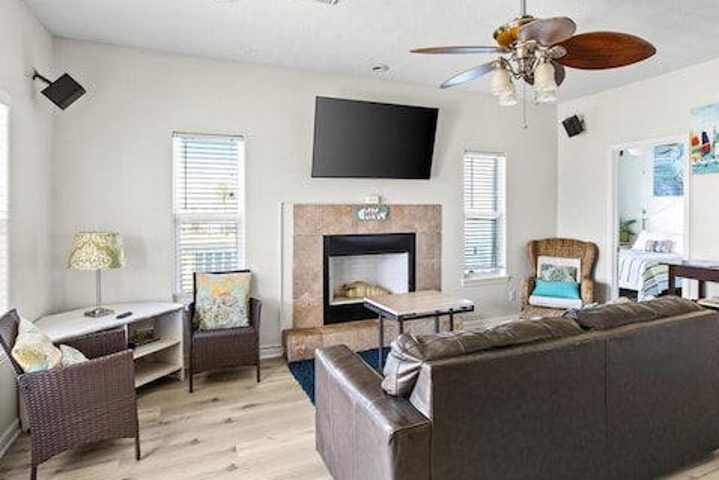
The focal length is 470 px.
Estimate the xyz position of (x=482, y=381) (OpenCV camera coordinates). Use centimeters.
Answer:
(47, 54, 179)

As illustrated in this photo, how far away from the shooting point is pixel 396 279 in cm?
502

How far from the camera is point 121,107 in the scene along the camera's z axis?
3863mm

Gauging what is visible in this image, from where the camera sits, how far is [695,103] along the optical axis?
398 centimetres

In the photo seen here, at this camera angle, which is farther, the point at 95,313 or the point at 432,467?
the point at 95,313

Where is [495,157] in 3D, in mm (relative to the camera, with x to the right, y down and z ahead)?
(1605, -977, 5345)

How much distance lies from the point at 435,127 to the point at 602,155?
192 cm

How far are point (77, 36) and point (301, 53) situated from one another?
1685 mm

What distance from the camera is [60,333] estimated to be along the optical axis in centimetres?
307

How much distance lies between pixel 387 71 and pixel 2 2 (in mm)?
2836

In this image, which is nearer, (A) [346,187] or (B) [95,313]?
(B) [95,313]

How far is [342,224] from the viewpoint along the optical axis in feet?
15.1

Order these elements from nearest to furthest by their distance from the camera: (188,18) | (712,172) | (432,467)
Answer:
1. (432,467)
2. (188,18)
3. (712,172)

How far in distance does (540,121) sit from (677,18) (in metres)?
2.47

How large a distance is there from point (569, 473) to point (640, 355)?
63 centimetres

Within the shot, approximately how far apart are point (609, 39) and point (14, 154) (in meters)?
3.51

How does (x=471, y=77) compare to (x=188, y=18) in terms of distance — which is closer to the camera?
(x=471, y=77)

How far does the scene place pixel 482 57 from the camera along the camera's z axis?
3897 mm

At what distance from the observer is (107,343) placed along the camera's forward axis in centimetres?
308

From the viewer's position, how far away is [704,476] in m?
2.33

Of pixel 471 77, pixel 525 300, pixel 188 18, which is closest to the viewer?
pixel 471 77

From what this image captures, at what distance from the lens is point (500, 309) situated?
540 cm

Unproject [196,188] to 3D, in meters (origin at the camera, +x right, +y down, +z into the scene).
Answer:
(-1.43, -0.46, 4.17)
